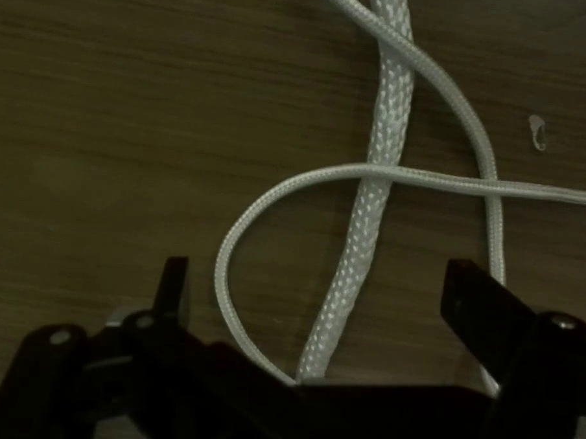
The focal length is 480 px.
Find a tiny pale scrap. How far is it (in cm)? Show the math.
Location: (537, 132)
Opposite edges: (535, 114), (542, 152)
Span in the image = √((542 − 535)² + (152 − 114)²) = 39 px
Real span ≈ 1.7 cm
Depth = focal length × real span ÷ span in the image = 480 × 1.7 ÷ 39 = 20.9 cm
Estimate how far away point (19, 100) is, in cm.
20.5
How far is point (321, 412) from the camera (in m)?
0.077
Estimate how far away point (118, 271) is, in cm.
22.6
